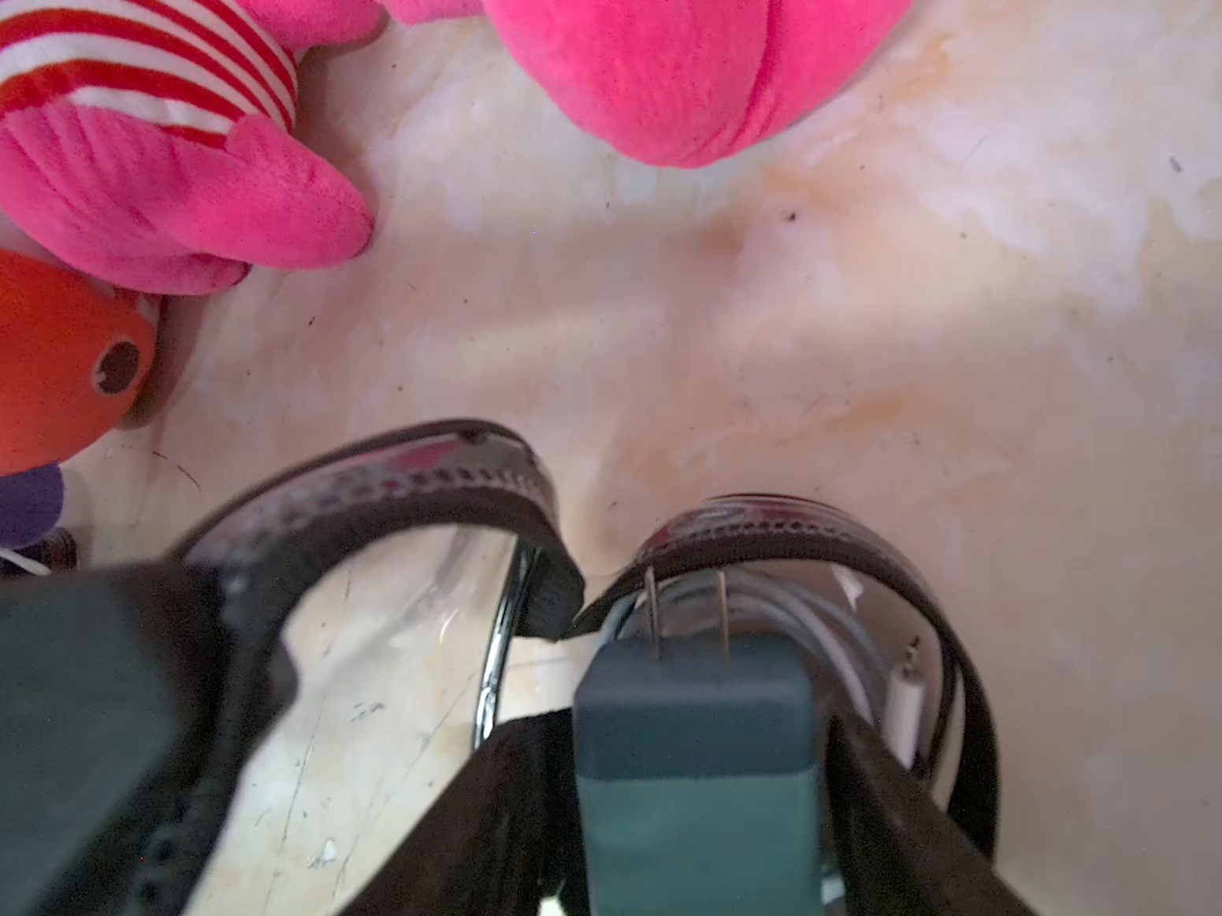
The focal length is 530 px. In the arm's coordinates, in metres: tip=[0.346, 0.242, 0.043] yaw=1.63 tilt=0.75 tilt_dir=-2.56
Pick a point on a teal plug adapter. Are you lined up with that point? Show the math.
Teal plug adapter: pixel (697, 785)
Where the gripper would land if lowered straight down: (676, 766)
Gap right in the picture ~ 0.010 m
Gap up in the picture ~ 0.003 m
Picture right, in the arm's axes = (cos(yaw), sin(yaw)) = (cos(1.63), sin(1.63)) = (-0.059, 0.998)
Picture up, in the arm's axes = (-sin(yaw), cos(yaw)) = (-0.998, -0.059)
Move = gap right * picture right + gap up * picture up = 0.010 * (-0.059, 0.998) + 0.003 * (-0.998, -0.059) = (-0.004, 0.010) m
Goal = tip + move = (0.346, 0.242) + (-0.004, 0.010) = (0.342, 0.252) m
Length of the move = sqrt((-0.004)**2 + 0.010**2) = 0.011 m
Lined up (within 0.02 m)? 0.011 < 0.02, so yes
